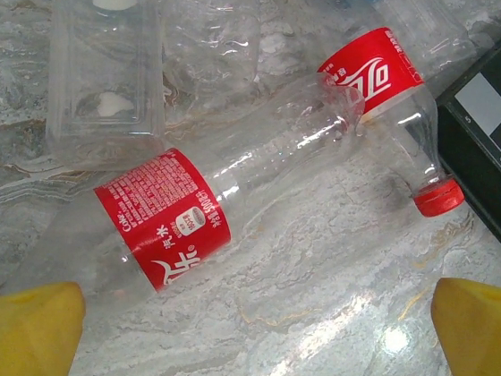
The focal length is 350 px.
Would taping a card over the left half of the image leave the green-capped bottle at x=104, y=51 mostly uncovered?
no

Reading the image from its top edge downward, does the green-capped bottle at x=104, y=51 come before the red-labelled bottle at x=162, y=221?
yes

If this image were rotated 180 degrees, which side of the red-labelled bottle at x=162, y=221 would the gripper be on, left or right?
left

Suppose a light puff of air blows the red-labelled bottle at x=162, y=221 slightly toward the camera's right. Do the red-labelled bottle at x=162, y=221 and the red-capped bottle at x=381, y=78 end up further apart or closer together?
closer together

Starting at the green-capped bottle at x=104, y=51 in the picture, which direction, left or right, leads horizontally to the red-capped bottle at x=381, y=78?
right

